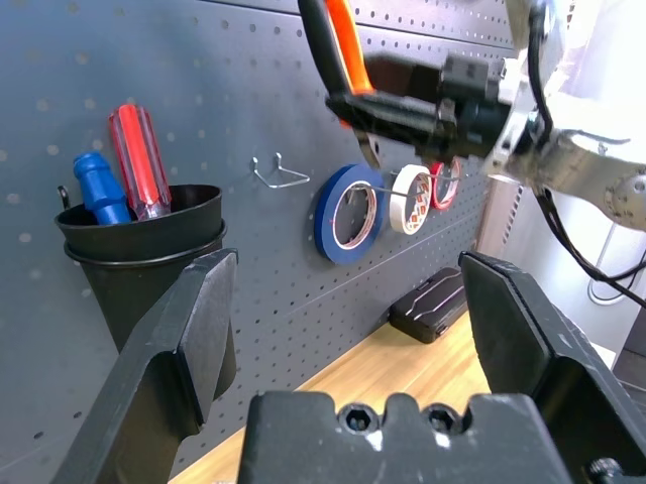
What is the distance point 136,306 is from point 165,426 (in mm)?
132

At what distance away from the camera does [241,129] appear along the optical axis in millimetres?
321

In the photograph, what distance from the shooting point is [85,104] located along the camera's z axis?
0.234m

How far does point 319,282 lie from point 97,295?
0.286m

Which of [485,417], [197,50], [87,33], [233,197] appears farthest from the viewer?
[233,197]

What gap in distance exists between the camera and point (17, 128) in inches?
8.43

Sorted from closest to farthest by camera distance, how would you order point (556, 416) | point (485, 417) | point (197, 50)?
point (485, 417), point (556, 416), point (197, 50)

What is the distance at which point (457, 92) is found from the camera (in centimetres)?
27.3

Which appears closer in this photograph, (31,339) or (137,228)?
(137,228)

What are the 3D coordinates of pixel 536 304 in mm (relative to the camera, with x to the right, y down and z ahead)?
(51, 15, 93)

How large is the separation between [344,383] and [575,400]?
0.463 metres

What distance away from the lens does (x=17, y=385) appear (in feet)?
0.837

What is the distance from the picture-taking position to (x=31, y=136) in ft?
0.721

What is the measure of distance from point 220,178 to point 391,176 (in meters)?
0.257

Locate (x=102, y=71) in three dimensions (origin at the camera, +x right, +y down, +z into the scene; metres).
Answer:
(-0.130, -0.101, 0.235)

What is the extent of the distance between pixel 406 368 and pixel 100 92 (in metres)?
0.476

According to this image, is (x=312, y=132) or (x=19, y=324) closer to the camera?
(x=19, y=324)

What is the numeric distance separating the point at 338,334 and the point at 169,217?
389 millimetres

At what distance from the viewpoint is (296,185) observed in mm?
387

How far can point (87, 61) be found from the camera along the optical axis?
0.748ft

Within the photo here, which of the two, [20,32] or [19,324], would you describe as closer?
[20,32]

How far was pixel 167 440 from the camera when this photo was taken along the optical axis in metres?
0.080

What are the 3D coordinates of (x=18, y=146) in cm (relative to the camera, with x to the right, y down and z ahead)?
(-16.6, -5.2, 21.7)
